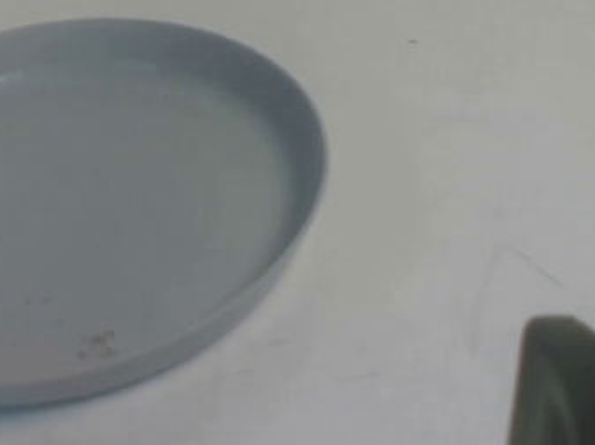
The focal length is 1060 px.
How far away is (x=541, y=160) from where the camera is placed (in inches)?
14.50

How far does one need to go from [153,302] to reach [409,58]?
0.519 feet

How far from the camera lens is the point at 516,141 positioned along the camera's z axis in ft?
1.237

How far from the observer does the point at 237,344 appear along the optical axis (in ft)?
1.018

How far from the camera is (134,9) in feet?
1.514

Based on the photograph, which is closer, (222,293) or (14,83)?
(222,293)

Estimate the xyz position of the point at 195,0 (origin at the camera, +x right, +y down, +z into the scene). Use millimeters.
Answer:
(-44, -98, 463)

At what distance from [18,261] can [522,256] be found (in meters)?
0.158

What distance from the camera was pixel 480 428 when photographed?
0.937 ft

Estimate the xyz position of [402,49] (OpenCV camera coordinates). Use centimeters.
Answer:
(4.1, -6.8, 42.5)

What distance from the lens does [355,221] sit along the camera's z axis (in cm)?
34.8

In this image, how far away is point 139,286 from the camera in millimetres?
327

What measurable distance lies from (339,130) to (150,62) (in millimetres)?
83

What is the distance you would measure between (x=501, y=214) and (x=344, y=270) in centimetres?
5.5

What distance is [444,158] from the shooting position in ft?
1.218

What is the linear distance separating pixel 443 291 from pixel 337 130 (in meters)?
0.088

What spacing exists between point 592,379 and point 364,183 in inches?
10.37

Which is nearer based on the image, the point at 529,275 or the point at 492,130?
the point at 529,275

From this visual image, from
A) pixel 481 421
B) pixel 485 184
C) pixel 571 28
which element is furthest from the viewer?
pixel 571 28

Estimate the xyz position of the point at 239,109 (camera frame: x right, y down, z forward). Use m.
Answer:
(-0.021, -0.042, 0.392)

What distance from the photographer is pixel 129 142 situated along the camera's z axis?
1.259ft

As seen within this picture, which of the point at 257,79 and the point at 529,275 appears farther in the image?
the point at 257,79

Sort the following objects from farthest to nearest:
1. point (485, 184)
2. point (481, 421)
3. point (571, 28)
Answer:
point (571, 28)
point (485, 184)
point (481, 421)
